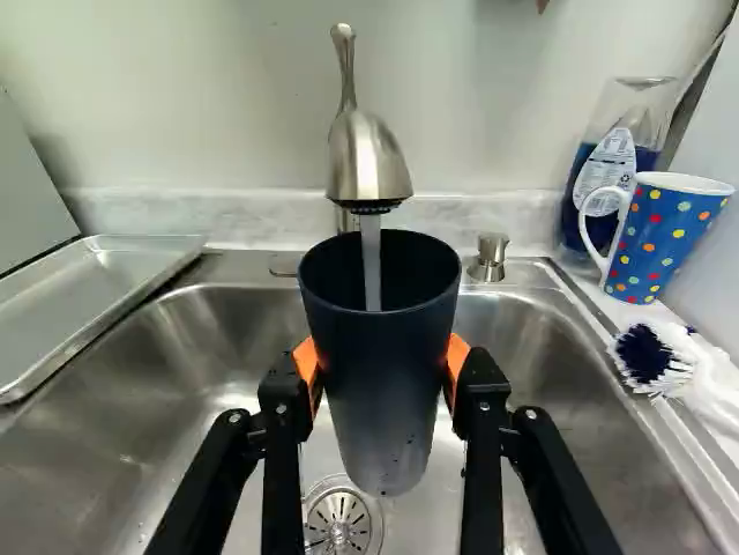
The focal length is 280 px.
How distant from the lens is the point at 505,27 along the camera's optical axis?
336 millimetres

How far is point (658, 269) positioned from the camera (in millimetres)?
308

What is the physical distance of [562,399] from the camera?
31.4 cm

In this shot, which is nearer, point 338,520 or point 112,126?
point 338,520

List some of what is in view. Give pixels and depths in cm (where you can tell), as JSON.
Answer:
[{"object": "sink", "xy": [172, 405], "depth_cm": 38.4}, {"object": "drain", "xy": [343, 527], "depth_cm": 34.2}, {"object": "dotted mug", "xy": [662, 236], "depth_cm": 29.0}, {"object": "faucet", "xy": [366, 162], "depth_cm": 15.2}, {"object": "dark cup", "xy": [386, 392]}, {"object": "tray", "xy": [98, 294], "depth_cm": 37.5}]

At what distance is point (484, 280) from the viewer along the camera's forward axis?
1.285 feet

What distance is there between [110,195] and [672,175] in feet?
2.67

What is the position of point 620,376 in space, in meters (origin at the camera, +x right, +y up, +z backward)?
(0.223, -0.081, -0.253)

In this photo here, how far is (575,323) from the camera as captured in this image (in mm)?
319

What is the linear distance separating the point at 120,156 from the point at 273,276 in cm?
34.3

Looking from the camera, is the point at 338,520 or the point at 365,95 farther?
the point at 365,95

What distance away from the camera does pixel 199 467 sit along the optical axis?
0.10m

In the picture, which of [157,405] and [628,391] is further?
[157,405]

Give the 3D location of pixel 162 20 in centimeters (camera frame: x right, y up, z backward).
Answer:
(-28.8, 35.4, -34.7)

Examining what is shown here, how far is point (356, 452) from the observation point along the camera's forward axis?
0.504 feet

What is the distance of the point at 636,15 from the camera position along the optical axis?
31.4 cm

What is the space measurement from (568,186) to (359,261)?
1.292ft

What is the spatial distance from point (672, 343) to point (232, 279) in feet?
1.61
